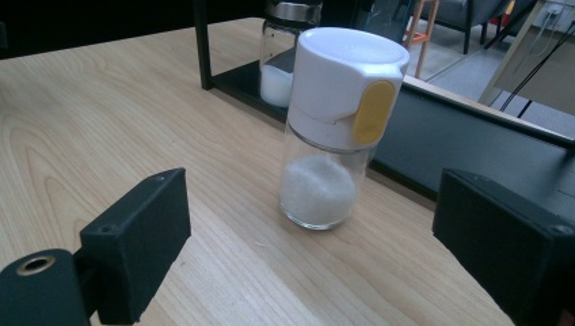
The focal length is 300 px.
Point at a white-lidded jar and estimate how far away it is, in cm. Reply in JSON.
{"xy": [351, 64], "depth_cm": 13.2}
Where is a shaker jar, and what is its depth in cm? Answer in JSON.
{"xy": [292, 16], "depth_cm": 26.8}
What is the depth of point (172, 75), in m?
0.388
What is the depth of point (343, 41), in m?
0.158
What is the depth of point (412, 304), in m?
0.184
